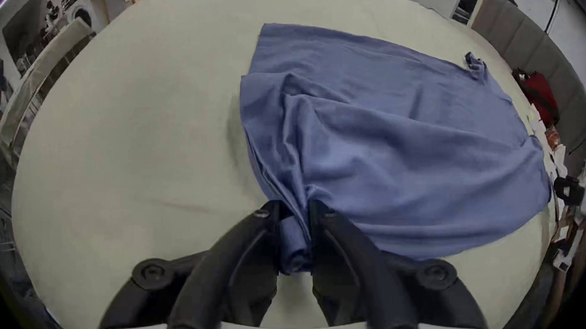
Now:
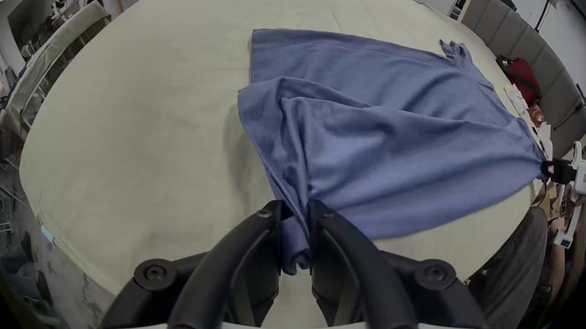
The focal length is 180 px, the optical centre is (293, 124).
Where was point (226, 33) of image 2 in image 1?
[164, 101]
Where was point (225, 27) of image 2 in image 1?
[166, 88]
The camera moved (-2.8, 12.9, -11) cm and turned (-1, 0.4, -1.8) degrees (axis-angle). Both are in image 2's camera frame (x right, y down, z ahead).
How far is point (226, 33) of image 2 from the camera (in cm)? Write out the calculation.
In image 1: (164, 101)
Lens distortion: too large to triangulate
Estimated depth ≈ 28.0 cm
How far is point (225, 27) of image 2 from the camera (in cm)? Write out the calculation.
In image 1: (166, 88)
Lens distortion: too large to triangulate
Estimated depth ≈ 29.2 cm
